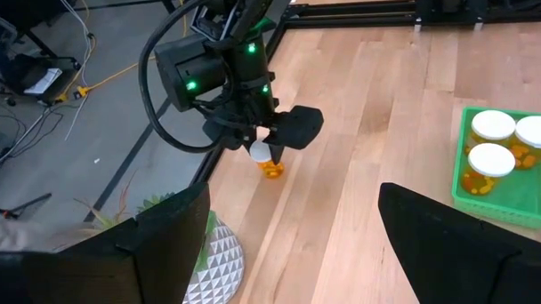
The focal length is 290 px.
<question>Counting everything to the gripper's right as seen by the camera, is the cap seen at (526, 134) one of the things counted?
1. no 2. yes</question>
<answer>2.</answer>
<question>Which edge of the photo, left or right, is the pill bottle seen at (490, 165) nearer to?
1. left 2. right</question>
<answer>2.</answer>
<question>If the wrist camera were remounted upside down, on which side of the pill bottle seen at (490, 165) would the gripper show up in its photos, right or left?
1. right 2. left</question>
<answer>1.</answer>
